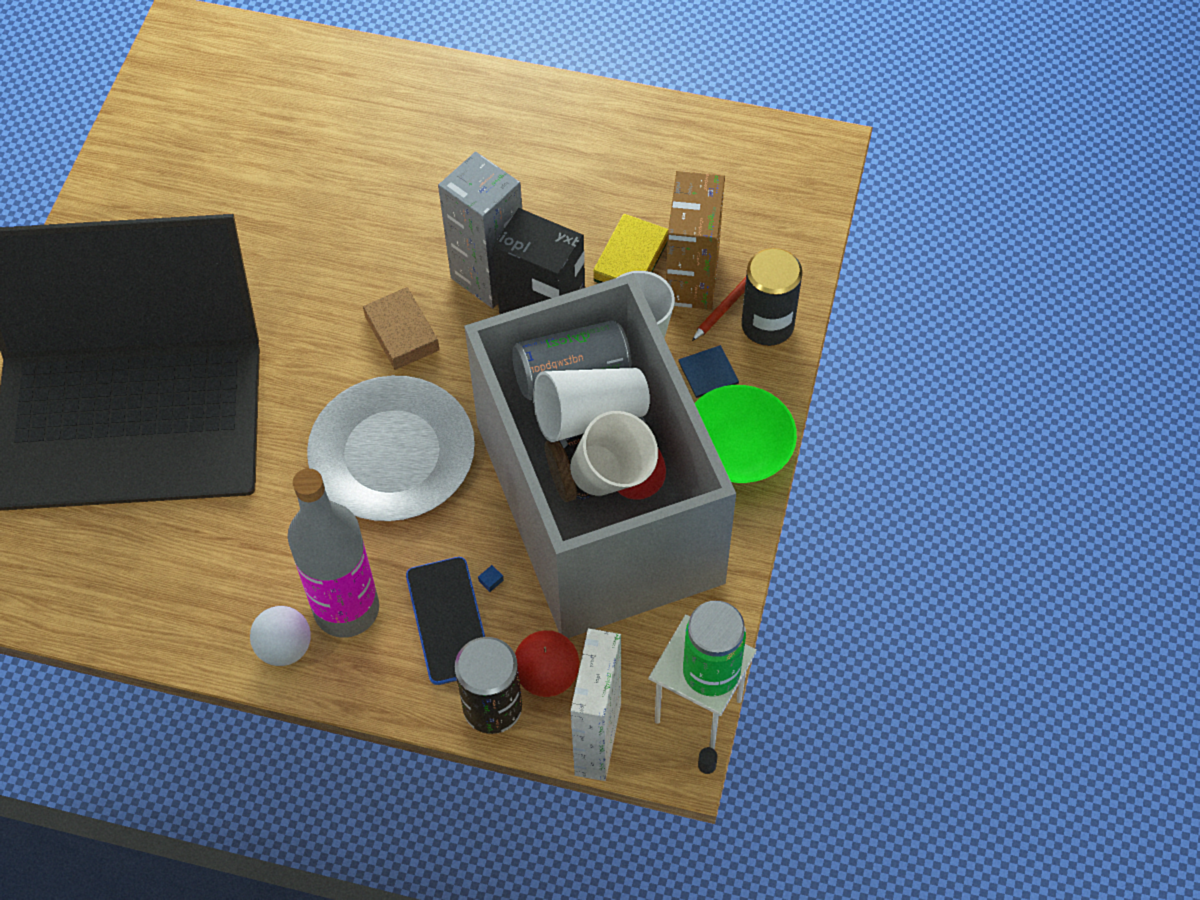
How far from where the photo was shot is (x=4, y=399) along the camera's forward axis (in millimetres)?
2240

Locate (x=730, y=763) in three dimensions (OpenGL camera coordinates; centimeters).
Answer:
(19.0, -45.7, -269.0)

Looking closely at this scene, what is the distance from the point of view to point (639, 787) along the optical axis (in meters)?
2.004

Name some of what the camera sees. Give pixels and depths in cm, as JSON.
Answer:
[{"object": "cap", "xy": [707, 760], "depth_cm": 198.8}, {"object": "bowl", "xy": [748, 431], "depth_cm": 221.8}]

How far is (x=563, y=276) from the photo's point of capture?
2169 millimetres

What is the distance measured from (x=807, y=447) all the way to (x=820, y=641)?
0.336 metres

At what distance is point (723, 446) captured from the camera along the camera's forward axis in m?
2.208

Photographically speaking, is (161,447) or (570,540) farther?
(161,447)

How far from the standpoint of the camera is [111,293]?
2210 millimetres

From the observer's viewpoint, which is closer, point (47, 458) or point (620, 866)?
point (47, 458)

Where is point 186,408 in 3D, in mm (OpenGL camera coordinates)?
(-499, 50, -2231)

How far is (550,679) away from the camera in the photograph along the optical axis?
6.585 ft

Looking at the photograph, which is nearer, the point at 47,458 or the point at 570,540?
the point at 570,540

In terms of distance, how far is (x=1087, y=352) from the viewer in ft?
9.950

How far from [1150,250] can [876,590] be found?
81.3 cm

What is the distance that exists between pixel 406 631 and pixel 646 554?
309mm

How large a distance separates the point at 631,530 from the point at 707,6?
1.756m

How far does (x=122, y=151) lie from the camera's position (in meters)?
2.442
